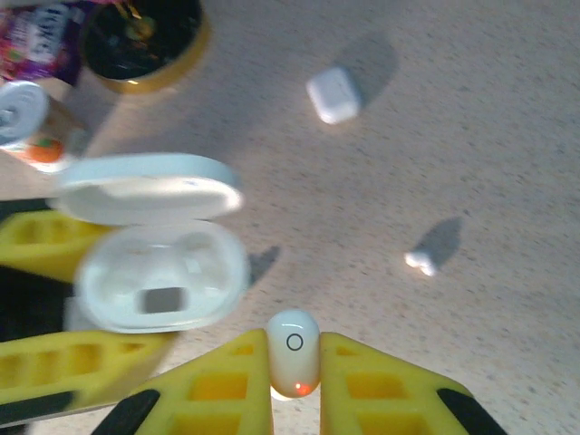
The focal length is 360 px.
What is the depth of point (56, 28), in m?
0.427
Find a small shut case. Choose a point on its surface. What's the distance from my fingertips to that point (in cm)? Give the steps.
Where the fingertips would meet: pixel (296, 352), depth ≈ 9.3 cm
Small shut case: pixel (333, 93), depth ≈ 34.3 cm
Ahead = object depth - fingertip depth = 34.3 - 9.3 = 25.0 cm
Right of the fingertips ≈ 4.0 cm
Down from the fingertips ≈ -15.8 cm
Straight-line distance = √(ahead² + right² + down²) = √(25.0² + 4.0² + (-15.8)²) = 29.8 cm
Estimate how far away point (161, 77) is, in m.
0.395
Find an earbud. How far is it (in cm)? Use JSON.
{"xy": [294, 337], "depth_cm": 8.5}
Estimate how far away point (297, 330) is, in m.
0.086
